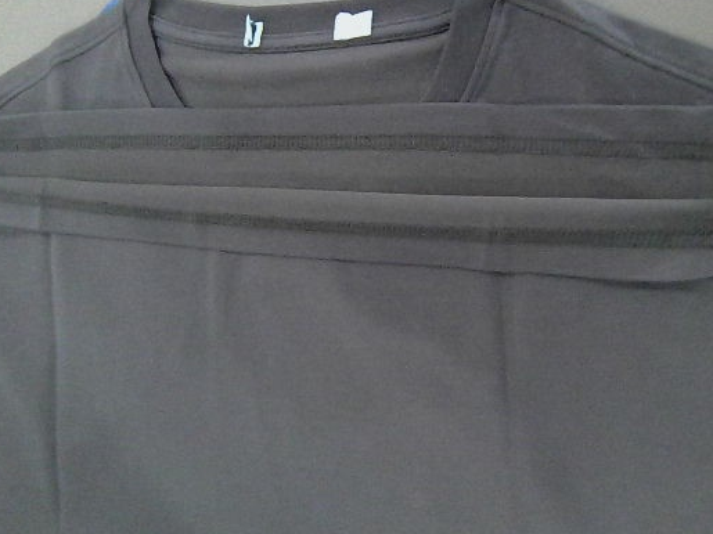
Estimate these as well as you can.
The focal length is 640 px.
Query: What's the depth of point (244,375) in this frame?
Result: About 33.9 centimetres
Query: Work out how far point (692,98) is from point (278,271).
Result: About 20.9 centimetres
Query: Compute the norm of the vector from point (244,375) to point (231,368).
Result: About 0.8 centimetres
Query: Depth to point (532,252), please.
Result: About 28.3 centimetres
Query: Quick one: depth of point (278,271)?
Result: About 33.2 centimetres
